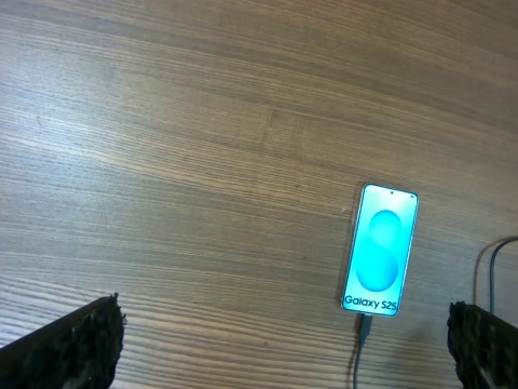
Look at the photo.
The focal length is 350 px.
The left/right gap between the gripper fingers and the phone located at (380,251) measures 10.0 centimeters right.
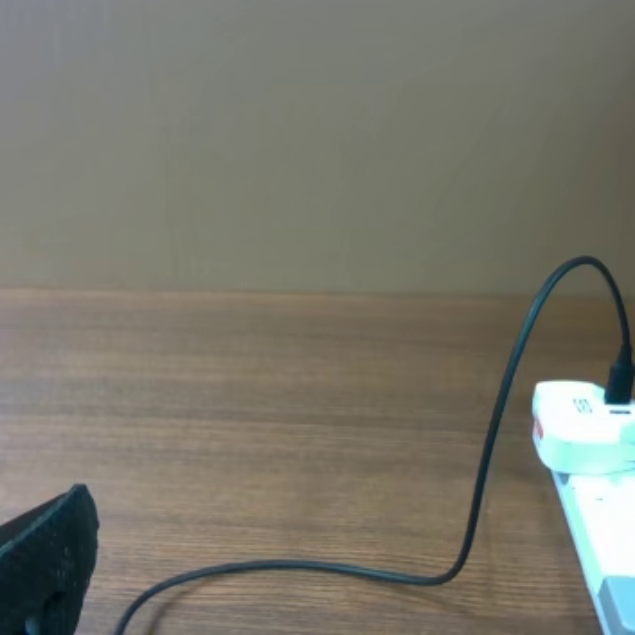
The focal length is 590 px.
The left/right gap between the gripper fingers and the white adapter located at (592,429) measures 12.3 centimeters right.
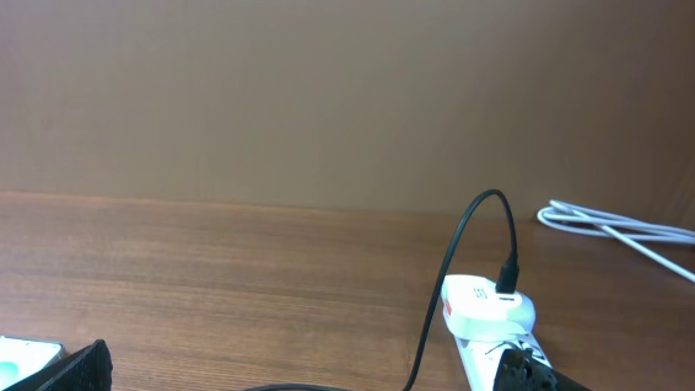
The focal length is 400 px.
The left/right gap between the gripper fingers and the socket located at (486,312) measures 15.0 centimeters right.
